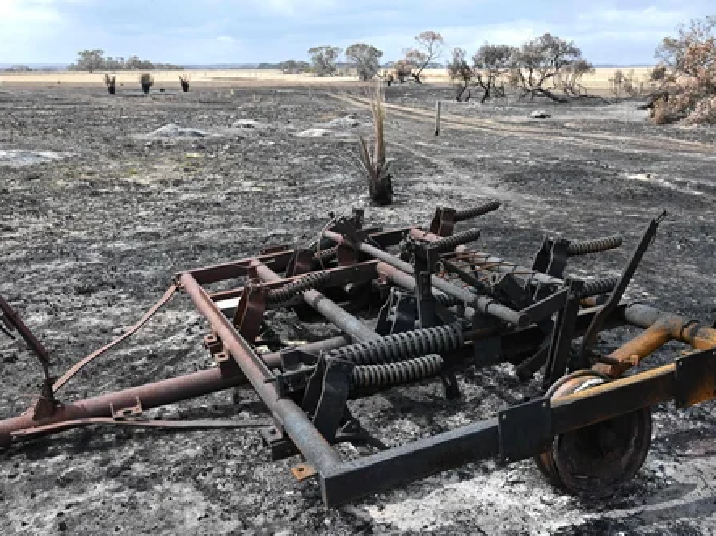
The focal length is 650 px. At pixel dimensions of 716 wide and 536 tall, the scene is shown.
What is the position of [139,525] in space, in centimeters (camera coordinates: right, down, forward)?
(-110, 129, 323)

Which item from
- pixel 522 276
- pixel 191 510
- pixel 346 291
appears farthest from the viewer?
pixel 346 291

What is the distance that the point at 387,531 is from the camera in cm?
318

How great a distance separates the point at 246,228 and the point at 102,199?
370 centimetres

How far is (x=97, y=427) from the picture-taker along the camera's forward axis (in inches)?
160

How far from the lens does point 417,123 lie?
2665 centimetres

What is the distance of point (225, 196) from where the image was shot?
1217 cm

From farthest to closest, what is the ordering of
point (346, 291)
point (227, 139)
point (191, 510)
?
point (227, 139)
point (346, 291)
point (191, 510)

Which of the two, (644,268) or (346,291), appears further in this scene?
(644,268)

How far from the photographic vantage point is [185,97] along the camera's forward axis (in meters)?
46.1

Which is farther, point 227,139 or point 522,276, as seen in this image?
point 227,139

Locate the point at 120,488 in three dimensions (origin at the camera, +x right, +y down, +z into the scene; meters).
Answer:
(-1.30, 1.21, 3.53)

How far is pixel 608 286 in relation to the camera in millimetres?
4107

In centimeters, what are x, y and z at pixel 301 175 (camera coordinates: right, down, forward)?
(-127, -207, 1439)

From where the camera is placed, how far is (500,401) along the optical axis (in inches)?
177

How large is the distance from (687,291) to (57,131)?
2224cm

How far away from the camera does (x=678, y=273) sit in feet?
23.9

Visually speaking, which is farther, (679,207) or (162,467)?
(679,207)

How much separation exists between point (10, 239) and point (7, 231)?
1.74ft

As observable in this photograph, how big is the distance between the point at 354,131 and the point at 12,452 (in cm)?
2005

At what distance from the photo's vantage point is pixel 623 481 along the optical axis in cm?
336

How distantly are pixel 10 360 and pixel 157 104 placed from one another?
36381 millimetres

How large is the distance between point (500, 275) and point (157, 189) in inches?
396
